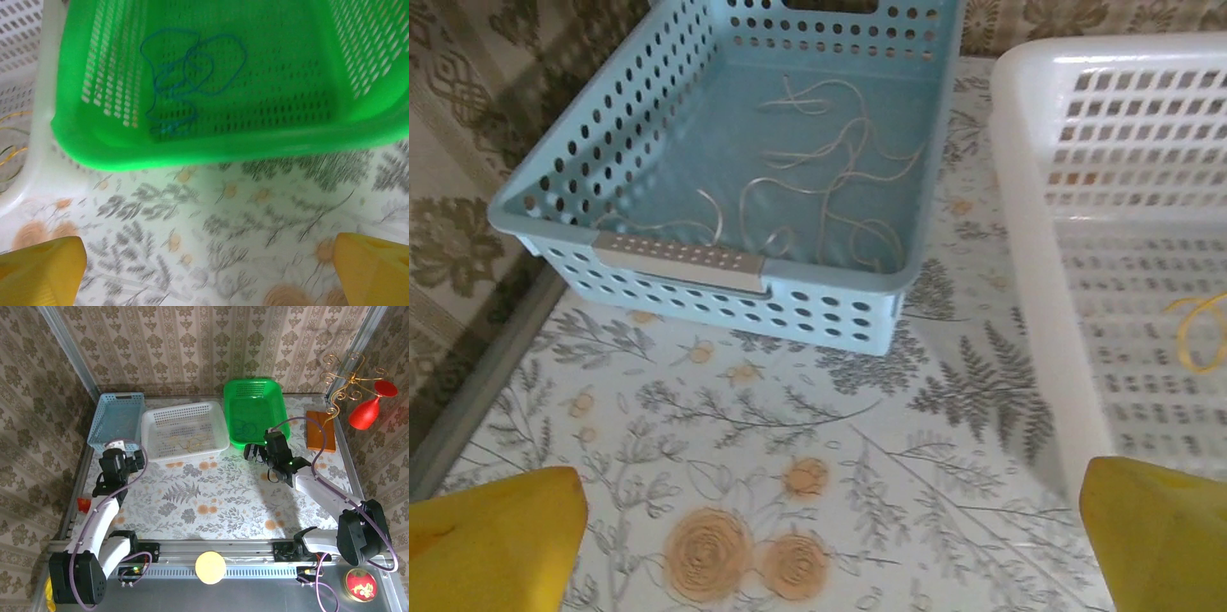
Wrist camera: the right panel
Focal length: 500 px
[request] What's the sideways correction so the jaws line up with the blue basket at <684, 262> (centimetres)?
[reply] Left: 6.2 cm.
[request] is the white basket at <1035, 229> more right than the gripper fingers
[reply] Yes.
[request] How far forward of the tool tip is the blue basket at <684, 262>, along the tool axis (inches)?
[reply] 5.2 in.
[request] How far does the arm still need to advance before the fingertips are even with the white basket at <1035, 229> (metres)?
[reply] 0.105 m.
